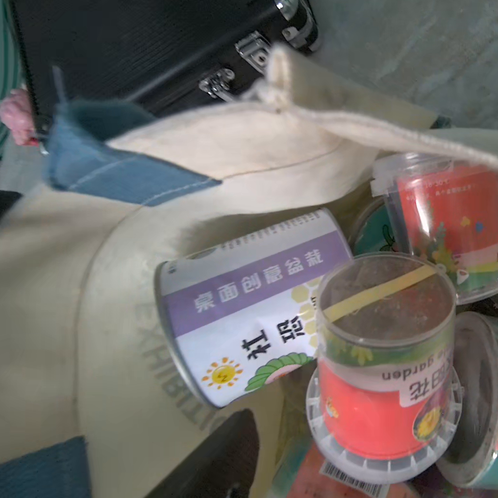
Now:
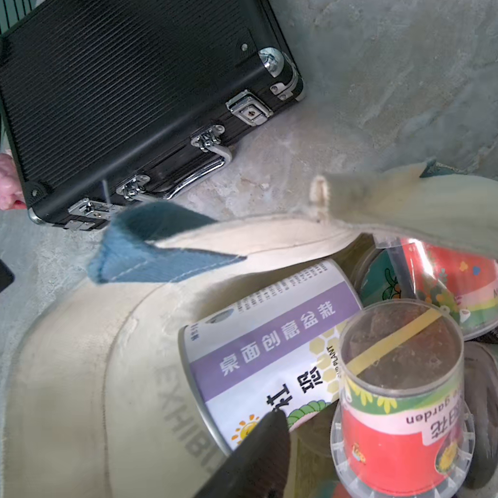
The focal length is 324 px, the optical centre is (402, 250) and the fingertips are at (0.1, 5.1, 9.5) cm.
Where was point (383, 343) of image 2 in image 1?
[367, 293]
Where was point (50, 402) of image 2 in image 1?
[18, 320]
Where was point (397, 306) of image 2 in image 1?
[389, 259]
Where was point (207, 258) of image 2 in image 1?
[173, 173]
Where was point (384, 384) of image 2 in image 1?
[361, 334]
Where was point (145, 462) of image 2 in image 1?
[117, 394]
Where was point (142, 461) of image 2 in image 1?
[113, 393]
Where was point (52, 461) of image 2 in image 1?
[15, 380]
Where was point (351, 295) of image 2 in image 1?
[341, 246]
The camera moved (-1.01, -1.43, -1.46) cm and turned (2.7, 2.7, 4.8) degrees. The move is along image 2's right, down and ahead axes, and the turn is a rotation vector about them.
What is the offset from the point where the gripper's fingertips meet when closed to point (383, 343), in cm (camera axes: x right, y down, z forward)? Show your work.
Same point in image 1: (367, 293)
Lens distortion: small, but non-square pixels can throw off triangulation
Depth: about 14.5 cm
Right of the camera: about -0.9 cm
Down from the camera: about 3.9 cm
From the fingertips = (right, down, depth) - fingertips = (-0.9, 3.9, 14.5) - (0.1, 5.1, 9.5) = (-1.0, -1.2, 5.0) cm
Would the fingertips close on that exact spot? no
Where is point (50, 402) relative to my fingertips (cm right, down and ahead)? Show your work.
Same point in image 1: (18, 320)
Lens distortion: small
Without the rotation = (18, 320) rotated by (-2.7, -2.7, -4.8) degrees = (-18, 376)
Shift in x = -18 - 50 = -68 px
Pixels from centre = -18 - 402 = -420 px
Depth = (focal length * move right - pixels from centre * move ahead) / shift = (324 * (-1.01) - (-420) * (-1.46)) / (-68) = (-327.24 - 613.2) / (-68) = -940.44 / (-68) = 13.8 cm
Right of the camera: about -15.1 cm
Down from the camera: about 6.0 cm
From the fingertips = (right, down, depth) - fingertips = (-15.1, 6.0, 13.8) - (0.1, 5.1, 9.5) = (-15.2, 0.9, 4.3) cm
Would the fingertips close on that exact spot? no
